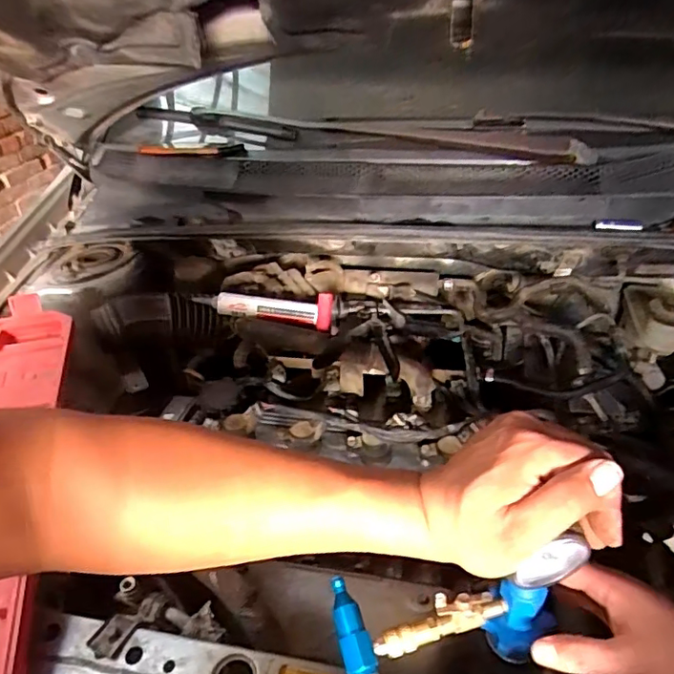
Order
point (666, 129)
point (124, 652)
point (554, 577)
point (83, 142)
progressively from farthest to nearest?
1. point (83, 142)
2. point (666, 129)
3. point (124, 652)
4. point (554, 577)

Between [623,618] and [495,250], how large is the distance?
1.613 ft

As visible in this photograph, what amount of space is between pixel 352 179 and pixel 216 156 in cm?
22.4

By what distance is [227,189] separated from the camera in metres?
0.785

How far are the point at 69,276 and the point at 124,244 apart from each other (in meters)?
0.098

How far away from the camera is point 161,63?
69.1 cm

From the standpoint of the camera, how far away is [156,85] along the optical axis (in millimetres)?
761

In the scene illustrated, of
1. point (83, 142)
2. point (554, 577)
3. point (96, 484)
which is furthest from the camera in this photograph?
point (83, 142)

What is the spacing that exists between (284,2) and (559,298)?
597 mm

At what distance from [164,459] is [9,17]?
1.895 ft

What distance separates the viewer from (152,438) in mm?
339

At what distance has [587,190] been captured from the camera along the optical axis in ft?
2.212

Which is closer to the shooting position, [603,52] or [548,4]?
[548,4]

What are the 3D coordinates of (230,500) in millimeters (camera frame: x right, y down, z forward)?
(-66, 101, 339)

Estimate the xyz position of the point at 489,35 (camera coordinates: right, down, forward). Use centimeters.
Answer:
(16.3, -32.3, 59.2)

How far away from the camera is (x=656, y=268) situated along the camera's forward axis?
73.0 centimetres

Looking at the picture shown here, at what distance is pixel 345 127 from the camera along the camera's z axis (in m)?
0.815

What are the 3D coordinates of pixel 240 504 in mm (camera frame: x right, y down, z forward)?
(-60, 104, 339)

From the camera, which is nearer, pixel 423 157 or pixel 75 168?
pixel 423 157

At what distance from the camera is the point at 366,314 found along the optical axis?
74.4 cm

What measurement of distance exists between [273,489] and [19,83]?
27.30 inches

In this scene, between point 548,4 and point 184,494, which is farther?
point 548,4

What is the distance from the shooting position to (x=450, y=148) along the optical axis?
776 millimetres
